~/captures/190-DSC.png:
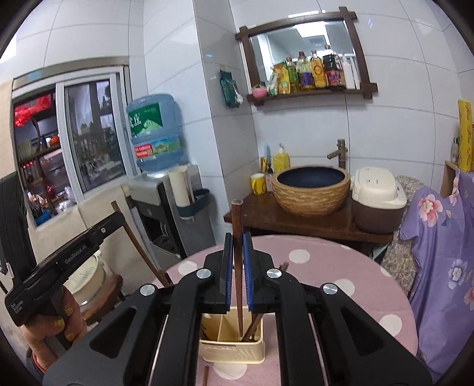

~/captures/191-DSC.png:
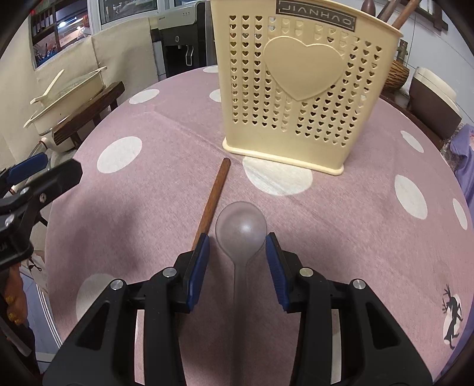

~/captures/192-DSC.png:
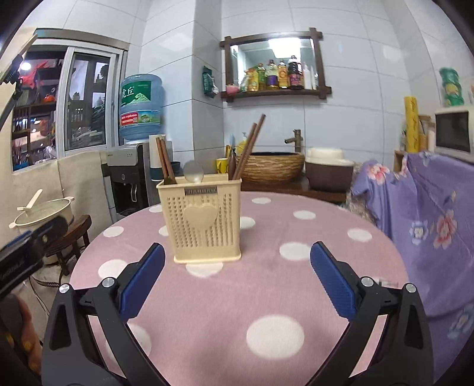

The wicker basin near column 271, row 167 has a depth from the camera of 83.6 centimetres.
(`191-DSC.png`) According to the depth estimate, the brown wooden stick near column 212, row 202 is 14.5 centimetres from the camera.
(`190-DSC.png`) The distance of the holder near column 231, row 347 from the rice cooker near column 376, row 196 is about 58.1 centimetres.
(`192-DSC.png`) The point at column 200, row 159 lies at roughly 106.4 centimetres from the camera.
